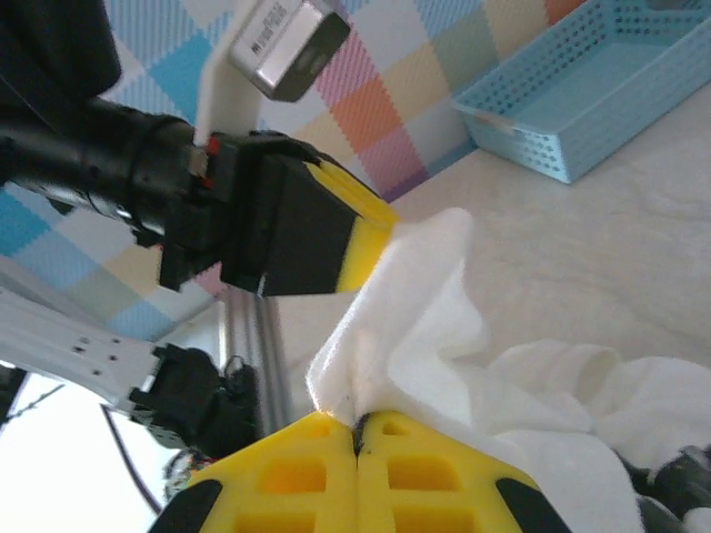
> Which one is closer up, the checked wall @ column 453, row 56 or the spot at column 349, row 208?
Looking at the checked wall @ column 453, row 56 and the spot at column 349, row 208, the camera sits closer to the spot at column 349, row 208.
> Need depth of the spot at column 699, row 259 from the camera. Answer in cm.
The distance between the lens and the spot at column 699, row 259 is 38.3 centimetres.
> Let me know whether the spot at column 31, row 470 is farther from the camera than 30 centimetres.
yes
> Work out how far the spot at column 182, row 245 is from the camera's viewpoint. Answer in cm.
The spot at column 182, row 245 is at a depth of 17.4 centimetres.
